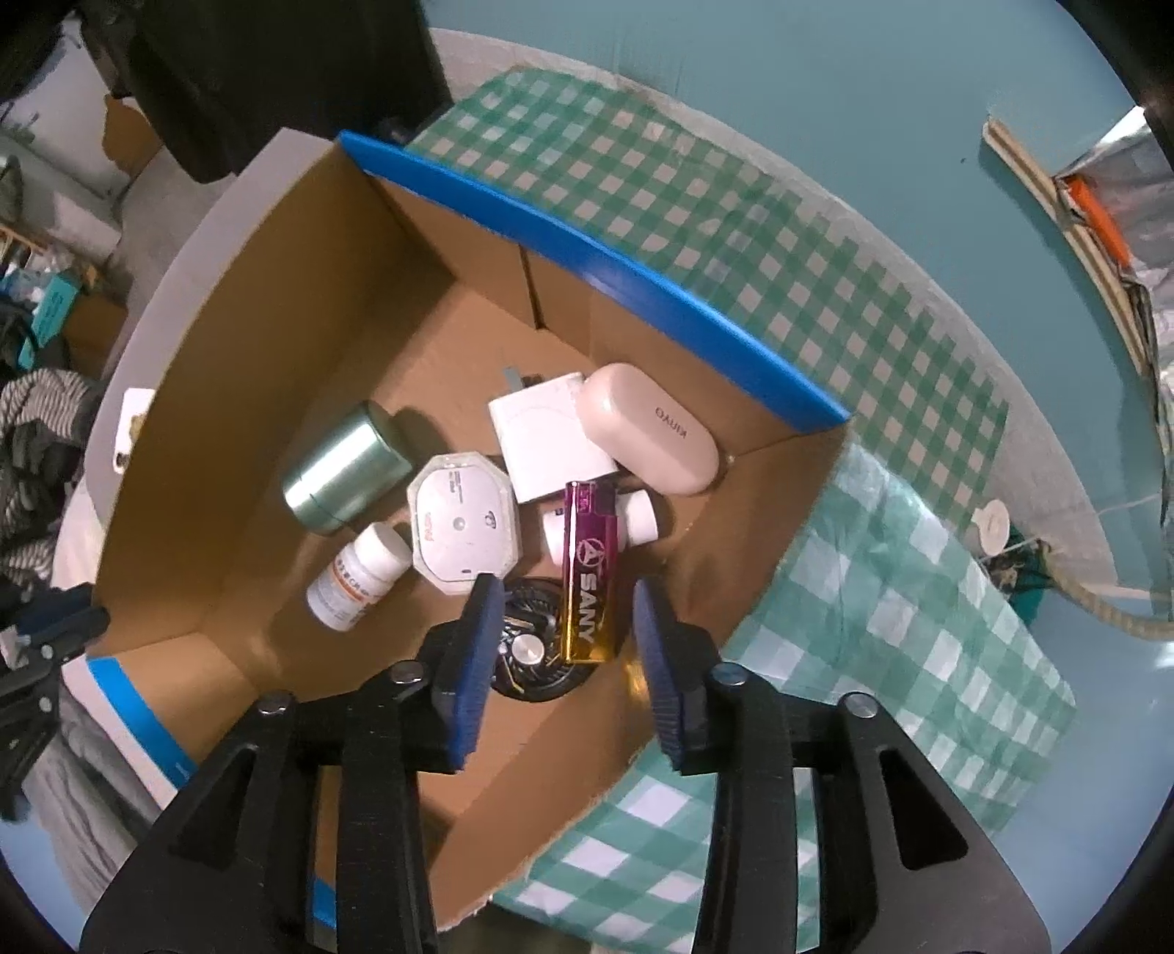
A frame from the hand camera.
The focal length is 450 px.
How wide is the purple-to-gold lighter at pixel 593,528, so I know how far to open the claw? Tell me briefly. Just about 2.2cm.
Estimate the physical length of the purple-to-gold lighter at pixel 593,528 from the picture. Tell me briefly. It's 7.9cm long.
Give the depth of the cloth at pixel 585,150 relative to the camera. Tell me briefly. It's about 61.3cm away.
